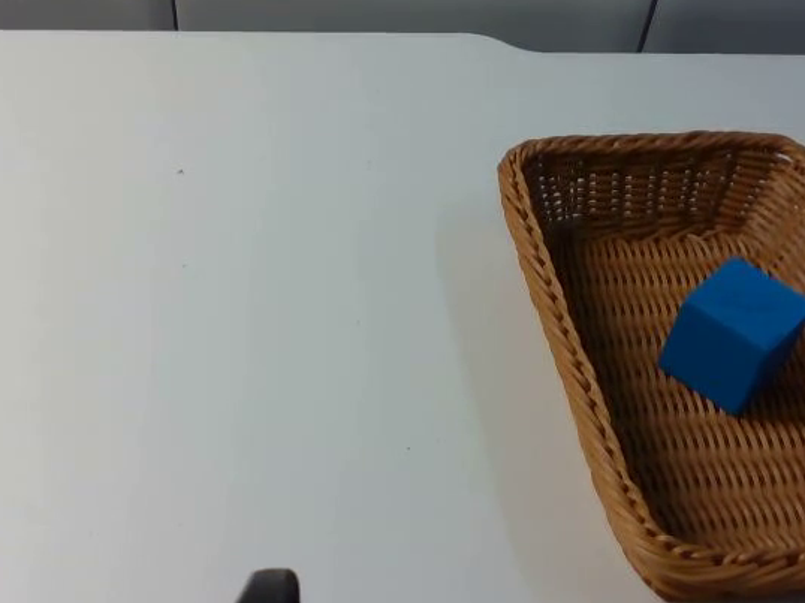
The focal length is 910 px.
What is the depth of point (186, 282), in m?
0.568
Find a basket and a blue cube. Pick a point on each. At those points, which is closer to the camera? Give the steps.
Basket: pixel (623, 220), depth ≈ 58.9 cm
Blue cube: pixel (738, 325), depth ≈ 46.5 cm
Comparison: 46.5 < 58.9
Closer: blue cube
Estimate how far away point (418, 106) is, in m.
0.701
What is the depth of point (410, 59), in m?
0.747
